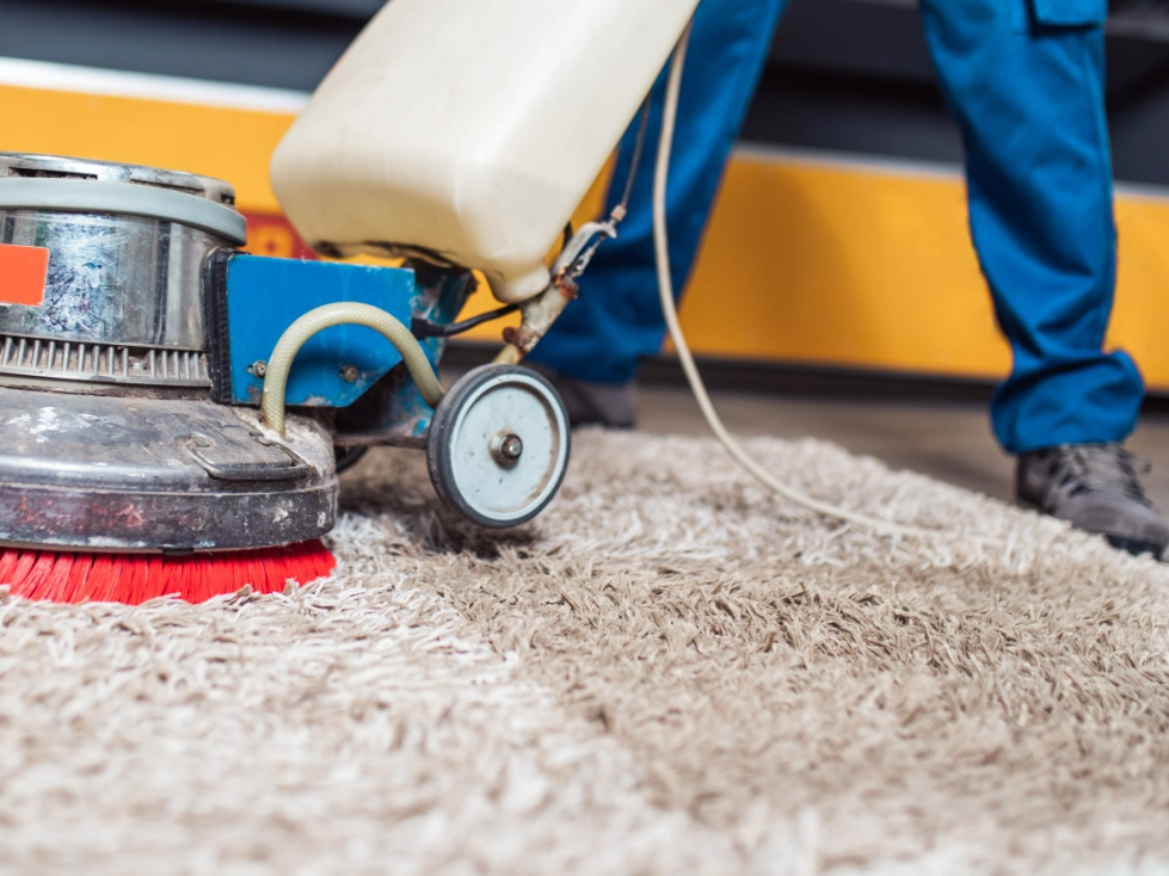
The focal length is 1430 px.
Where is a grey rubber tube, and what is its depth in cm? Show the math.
Pixel: (342, 320)
Edge pixels: (269, 366), (417, 340)
Size in the image = √((417 − 269)² + (366 − 340)²) = 150 px
Actual size ≈ 12.1 cm
Distance from the camera = focal length × actual size / size in the image = 1430 × 12.1 / 150 = 115.4 cm
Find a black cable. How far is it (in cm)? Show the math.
Pixel: (457, 326)
Edge pixels: (413, 333), (516, 312)
Size in the image = √((516 − 413)² + (333 − 312)²) = 105 px
Actual size ≈ 9.5 cm
Distance from the camera = focal length × actual size / size in the image = 1430 × 9.5 / 105 = 129.4 cm
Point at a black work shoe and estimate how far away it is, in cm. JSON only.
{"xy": [1094, 493], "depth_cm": 155.5}
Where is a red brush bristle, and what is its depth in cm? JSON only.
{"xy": [44, 563], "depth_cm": 100.9}
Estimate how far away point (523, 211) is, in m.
1.160
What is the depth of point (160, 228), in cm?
108.5
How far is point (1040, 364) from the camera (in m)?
1.642
